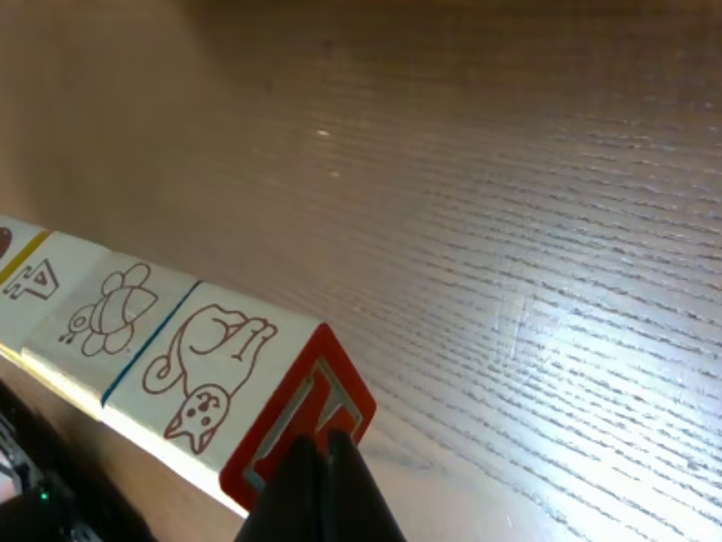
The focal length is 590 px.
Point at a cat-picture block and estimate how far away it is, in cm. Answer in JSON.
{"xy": [211, 373], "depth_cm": 10.0}
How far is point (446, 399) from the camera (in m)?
0.229
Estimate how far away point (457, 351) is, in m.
0.221
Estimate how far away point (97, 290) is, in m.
0.127
